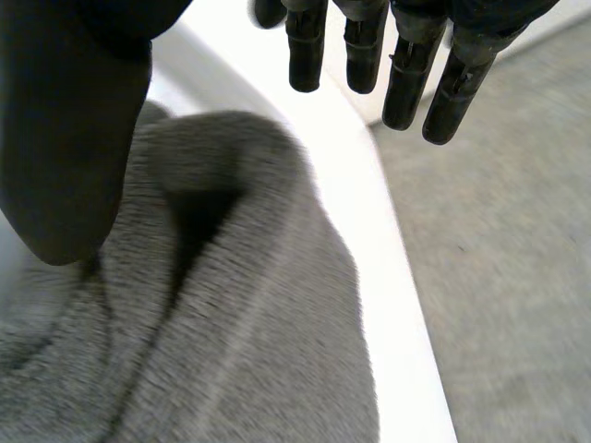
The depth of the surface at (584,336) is 523 mm.
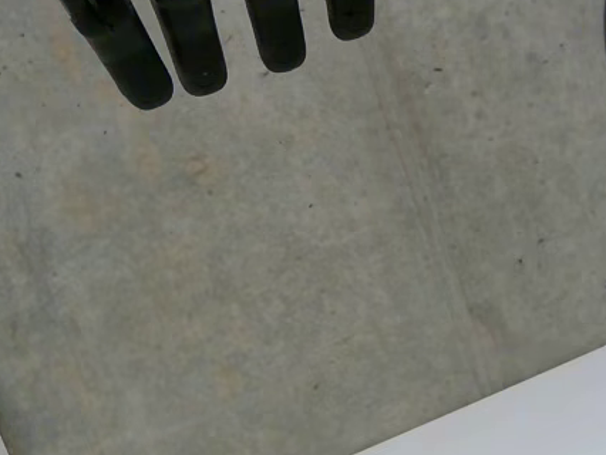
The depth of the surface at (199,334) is 698 mm.
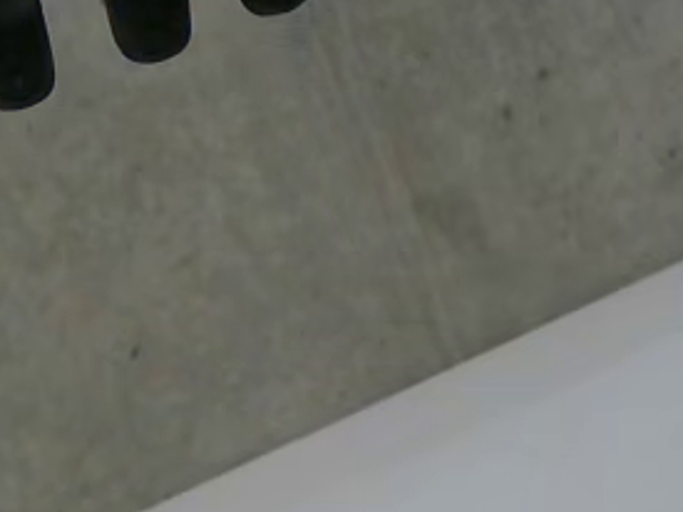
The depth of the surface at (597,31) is 734 mm.
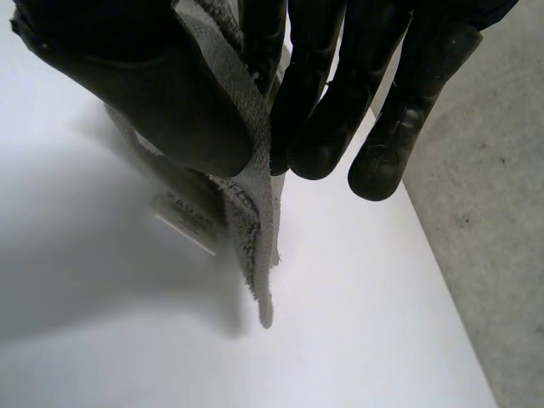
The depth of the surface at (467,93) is 608 mm.
